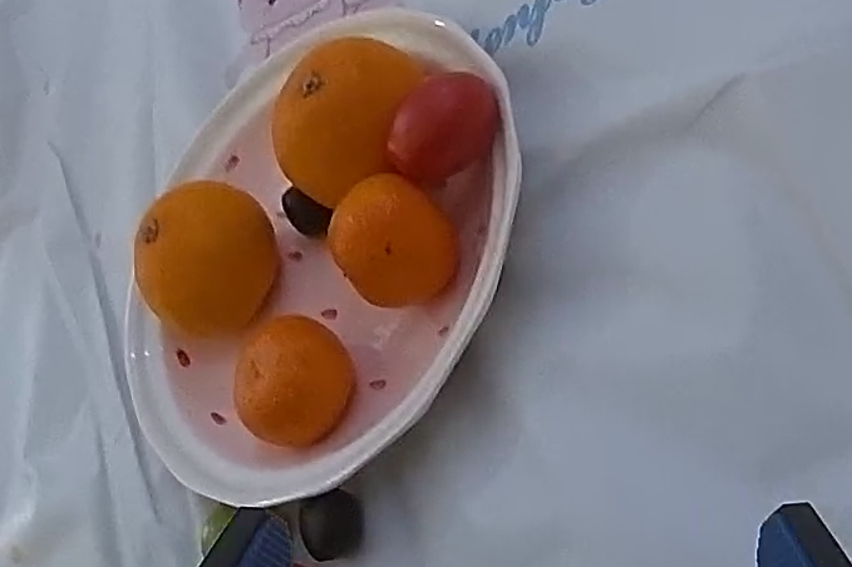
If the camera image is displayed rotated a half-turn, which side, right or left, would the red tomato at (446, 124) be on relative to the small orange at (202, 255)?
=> Left.
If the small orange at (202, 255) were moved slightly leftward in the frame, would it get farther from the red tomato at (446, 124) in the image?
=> Yes.
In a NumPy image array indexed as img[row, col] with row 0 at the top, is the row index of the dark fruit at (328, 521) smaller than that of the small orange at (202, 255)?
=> No.
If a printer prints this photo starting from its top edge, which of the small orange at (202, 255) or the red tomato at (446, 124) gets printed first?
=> The red tomato.
